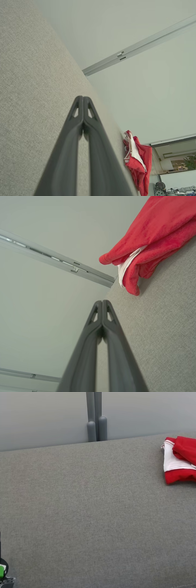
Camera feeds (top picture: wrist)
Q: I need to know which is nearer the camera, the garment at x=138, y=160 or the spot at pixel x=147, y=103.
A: That would be the garment at x=138, y=160.
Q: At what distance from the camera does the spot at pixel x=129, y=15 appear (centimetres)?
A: Looks like 59.6 centimetres.
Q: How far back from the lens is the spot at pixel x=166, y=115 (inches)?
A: That's 42.0 inches.
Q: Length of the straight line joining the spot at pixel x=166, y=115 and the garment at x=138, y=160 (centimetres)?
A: Roughly 69.2 centimetres.
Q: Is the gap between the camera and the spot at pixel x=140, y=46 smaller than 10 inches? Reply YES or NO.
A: NO
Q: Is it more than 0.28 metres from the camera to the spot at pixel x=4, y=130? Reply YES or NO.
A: NO
